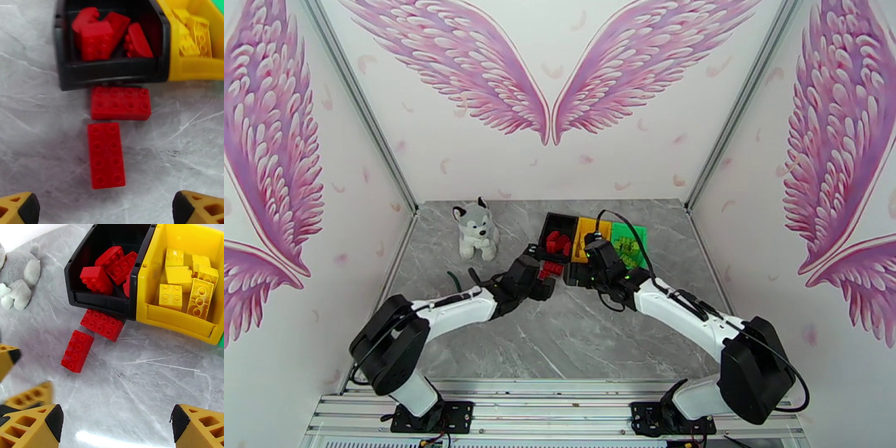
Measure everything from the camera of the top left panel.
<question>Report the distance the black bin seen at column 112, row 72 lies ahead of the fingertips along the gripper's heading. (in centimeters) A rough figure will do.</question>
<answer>12</answer>
